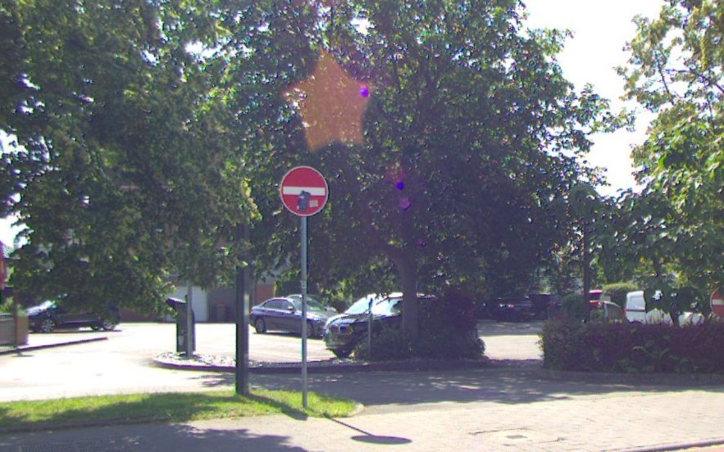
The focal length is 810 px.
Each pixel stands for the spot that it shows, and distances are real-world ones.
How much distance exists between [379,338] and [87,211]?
12622 mm

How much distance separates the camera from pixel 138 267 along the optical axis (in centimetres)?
795

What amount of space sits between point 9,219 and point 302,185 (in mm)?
3261

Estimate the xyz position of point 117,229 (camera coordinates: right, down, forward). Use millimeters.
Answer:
(-2220, 41, 7669)

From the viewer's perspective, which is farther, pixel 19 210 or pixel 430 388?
pixel 430 388

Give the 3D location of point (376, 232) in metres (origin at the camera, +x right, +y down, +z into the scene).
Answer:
(0.39, 0.17, 20.28)

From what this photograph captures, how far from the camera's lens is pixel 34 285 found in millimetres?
9136

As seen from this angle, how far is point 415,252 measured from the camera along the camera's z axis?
69.9 feet

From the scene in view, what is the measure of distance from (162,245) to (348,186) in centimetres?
947

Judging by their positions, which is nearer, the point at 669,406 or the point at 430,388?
the point at 669,406

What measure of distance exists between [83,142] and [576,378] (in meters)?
9.24

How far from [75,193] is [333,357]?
1143cm

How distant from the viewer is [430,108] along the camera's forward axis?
64.9 ft

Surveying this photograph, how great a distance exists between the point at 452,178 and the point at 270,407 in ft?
39.2

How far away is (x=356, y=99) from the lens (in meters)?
15.8

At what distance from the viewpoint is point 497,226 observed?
18.7 m

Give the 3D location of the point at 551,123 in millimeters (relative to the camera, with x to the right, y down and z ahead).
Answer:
(4255, -2206, 17934)

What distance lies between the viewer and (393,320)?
66.9 ft

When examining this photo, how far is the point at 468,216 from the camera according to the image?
17.6 meters

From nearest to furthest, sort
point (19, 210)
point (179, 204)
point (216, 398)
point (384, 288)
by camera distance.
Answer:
1. point (19, 210)
2. point (179, 204)
3. point (216, 398)
4. point (384, 288)

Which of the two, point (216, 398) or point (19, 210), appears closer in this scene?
point (19, 210)

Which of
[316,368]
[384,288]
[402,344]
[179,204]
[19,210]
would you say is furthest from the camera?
[384,288]

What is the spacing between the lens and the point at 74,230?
7773 millimetres
